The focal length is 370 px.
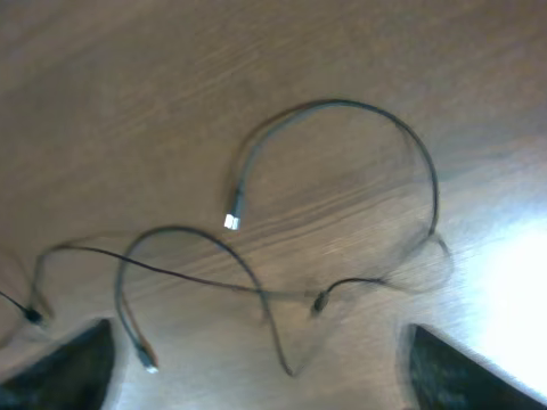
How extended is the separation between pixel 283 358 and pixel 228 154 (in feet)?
0.761

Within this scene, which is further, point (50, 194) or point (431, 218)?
point (50, 194)

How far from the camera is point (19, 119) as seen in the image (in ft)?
1.318

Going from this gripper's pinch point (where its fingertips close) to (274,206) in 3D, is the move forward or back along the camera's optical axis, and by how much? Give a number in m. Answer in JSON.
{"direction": "forward", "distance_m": 0.288}

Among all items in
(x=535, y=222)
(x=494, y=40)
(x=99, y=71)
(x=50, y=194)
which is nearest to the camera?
(x=494, y=40)

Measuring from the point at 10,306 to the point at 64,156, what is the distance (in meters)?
0.207

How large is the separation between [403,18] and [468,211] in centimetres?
19.1

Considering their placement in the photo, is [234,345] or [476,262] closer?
[476,262]

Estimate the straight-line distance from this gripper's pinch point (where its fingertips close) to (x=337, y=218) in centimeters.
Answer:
29.1

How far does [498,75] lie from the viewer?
1.104 ft

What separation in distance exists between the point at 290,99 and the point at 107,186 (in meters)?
0.219

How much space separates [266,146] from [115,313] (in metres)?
0.264

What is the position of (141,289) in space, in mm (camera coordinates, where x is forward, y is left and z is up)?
(418, 150, -97)

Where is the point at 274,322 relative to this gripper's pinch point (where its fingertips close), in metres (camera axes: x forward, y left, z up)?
(0.310, -0.003, -0.094)

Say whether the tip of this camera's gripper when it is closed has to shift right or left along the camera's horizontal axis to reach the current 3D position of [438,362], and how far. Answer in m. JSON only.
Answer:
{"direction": "right", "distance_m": 0.037}

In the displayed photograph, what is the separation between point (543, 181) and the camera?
0.347 meters

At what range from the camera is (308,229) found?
382mm

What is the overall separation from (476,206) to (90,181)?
40.2 centimetres

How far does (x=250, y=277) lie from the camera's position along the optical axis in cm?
39.9

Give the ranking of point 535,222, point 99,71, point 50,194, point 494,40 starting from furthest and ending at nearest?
point 50,194, point 99,71, point 535,222, point 494,40

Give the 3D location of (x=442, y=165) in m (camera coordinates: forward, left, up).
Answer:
(0.356, -0.161, 0.038)

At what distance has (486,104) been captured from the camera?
342mm

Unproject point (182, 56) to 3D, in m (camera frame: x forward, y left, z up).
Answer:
(0.368, 0.091, 0.150)

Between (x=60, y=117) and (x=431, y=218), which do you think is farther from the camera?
(x=60, y=117)

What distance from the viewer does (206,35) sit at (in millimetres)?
362

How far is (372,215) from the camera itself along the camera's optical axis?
1.220ft

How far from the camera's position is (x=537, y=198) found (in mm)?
350
